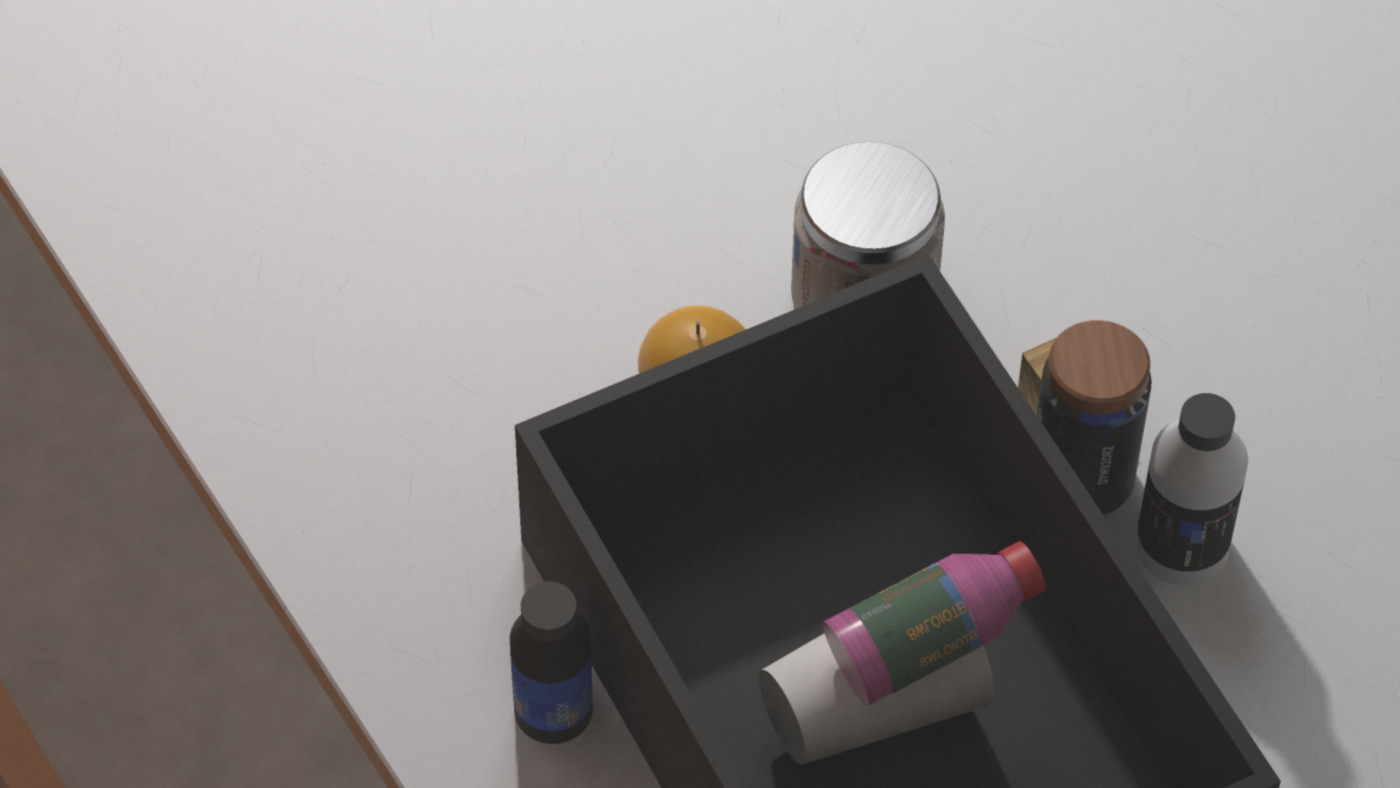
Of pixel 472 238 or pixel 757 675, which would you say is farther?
pixel 472 238

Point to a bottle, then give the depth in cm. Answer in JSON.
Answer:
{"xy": [1192, 493], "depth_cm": 219.7}

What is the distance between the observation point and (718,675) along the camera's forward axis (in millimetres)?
2235

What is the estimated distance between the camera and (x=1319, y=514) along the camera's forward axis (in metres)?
2.301

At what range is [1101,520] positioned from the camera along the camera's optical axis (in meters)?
2.156

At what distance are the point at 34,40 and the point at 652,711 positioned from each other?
655 millimetres

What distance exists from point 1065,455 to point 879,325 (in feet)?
0.426

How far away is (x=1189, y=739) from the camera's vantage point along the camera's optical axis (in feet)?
7.018

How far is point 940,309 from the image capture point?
224.4 cm

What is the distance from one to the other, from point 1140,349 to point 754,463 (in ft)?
0.801

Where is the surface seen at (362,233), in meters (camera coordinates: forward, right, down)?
(2.411, -0.205, -0.097)

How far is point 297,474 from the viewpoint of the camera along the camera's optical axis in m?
2.313

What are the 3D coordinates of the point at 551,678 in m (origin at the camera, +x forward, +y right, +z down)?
(2.153, -0.080, 0.154)

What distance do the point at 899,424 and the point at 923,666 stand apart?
0.817 feet

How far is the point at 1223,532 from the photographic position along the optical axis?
223.8 cm

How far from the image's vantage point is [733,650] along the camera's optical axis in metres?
2.244
